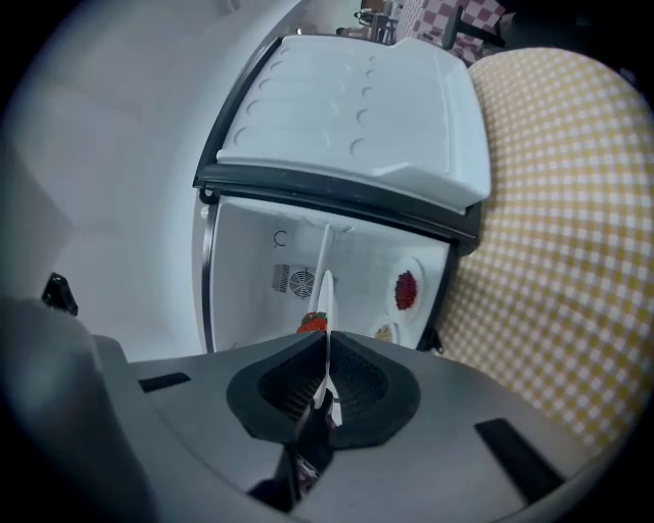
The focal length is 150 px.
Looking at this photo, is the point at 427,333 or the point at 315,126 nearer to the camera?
the point at 315,126

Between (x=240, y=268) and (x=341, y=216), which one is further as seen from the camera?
(x=240, y=268)

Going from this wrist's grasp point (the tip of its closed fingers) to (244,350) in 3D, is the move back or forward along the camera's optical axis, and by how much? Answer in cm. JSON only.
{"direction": "back", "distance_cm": 3.9}

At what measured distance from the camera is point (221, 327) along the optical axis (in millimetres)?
294

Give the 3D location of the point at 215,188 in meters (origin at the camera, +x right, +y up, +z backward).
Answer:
(-0.176, 0.110, -0.197)

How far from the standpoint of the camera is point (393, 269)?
0.41m

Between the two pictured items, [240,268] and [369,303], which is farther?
[369,303]

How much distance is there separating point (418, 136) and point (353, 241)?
1.010 feet

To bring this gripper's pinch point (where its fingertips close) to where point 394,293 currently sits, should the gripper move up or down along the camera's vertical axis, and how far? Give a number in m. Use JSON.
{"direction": "down", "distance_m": 0.034}

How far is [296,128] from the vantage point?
182mm

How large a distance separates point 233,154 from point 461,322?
464mm

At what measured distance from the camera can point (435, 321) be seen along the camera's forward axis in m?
0.26

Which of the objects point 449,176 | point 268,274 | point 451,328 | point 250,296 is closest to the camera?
point 449,176

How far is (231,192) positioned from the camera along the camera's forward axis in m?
0.23

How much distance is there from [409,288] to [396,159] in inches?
9.83

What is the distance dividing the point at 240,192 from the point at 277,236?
0.747 ft

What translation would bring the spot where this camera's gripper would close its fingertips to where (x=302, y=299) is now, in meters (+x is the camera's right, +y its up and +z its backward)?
(-0.073, -0.076, -0.368)

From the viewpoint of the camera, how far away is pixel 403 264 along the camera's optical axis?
0.36 meters

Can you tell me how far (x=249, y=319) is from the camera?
0.41 metres

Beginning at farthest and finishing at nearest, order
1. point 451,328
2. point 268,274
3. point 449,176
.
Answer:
point 268,274, point 451,328, point 449,176

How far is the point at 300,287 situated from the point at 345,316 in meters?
0.17

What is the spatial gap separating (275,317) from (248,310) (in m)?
0.11

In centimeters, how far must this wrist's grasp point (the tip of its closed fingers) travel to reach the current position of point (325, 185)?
16.1

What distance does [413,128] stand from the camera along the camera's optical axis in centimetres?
17.4

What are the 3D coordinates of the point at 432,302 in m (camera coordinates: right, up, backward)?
(0.194, -0.082, -0.250)

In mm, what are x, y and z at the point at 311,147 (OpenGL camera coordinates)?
(-23, 151, -183)

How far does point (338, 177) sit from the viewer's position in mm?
181
